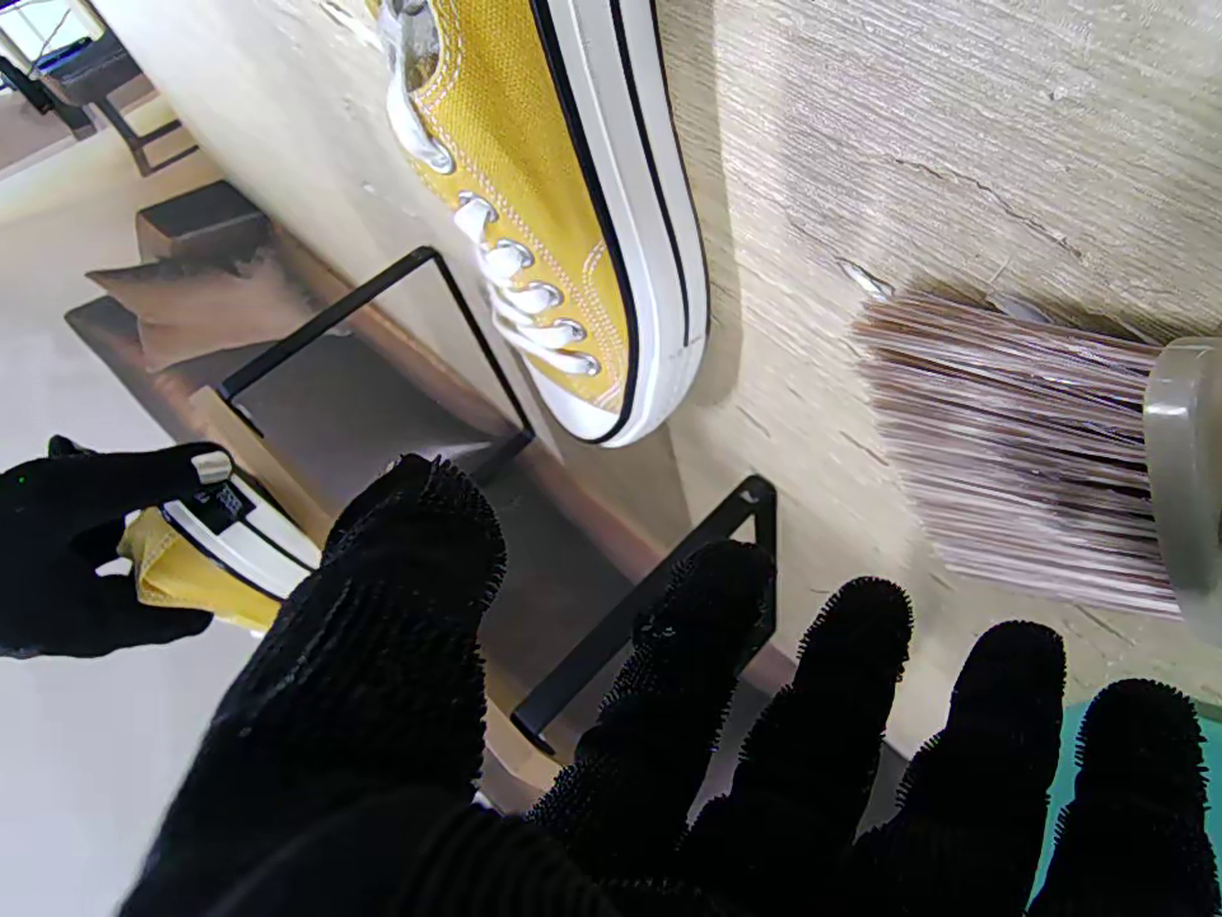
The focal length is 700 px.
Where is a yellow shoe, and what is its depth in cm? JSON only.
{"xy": [528, 87], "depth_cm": 16.5}
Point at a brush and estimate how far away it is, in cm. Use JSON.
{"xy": [1072, 437], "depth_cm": 14.7}
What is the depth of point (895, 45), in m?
0.13
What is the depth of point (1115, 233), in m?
0.13
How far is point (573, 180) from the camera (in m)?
0.18
